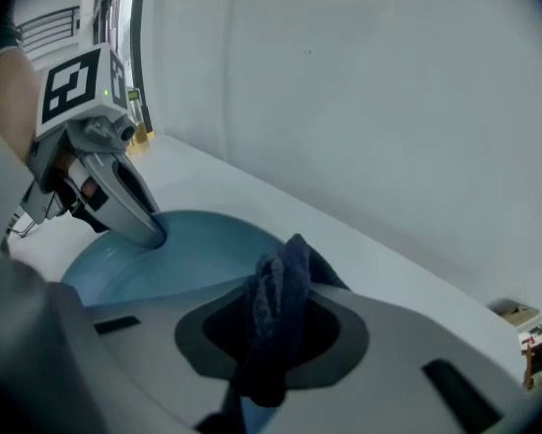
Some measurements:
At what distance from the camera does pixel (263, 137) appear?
277 mm
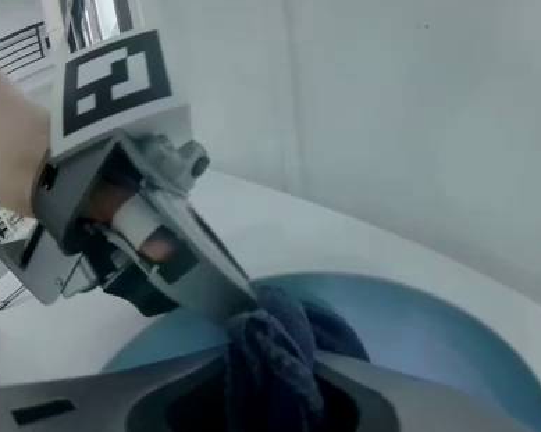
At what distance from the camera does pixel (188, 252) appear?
95 mm
